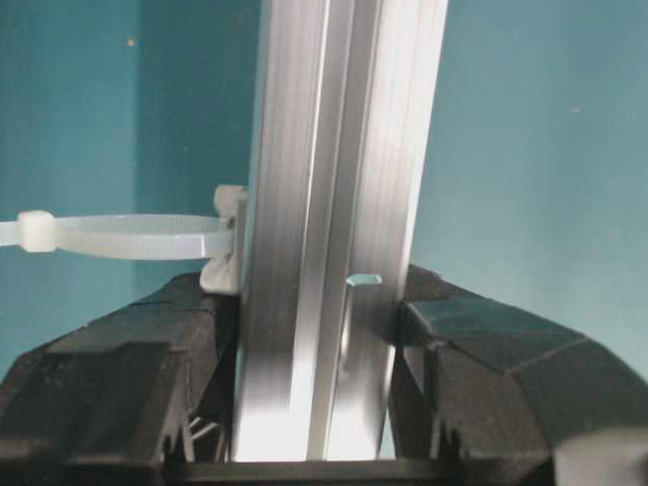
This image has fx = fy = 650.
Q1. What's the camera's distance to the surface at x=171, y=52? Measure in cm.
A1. 22.4 cm

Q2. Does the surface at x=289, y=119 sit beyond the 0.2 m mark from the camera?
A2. no

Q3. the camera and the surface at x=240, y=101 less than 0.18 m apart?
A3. no

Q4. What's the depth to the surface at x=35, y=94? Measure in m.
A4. 0.225 m

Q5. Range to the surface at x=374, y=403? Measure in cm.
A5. 12.5 cm

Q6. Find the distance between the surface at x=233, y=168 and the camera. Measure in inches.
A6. 9.2 in

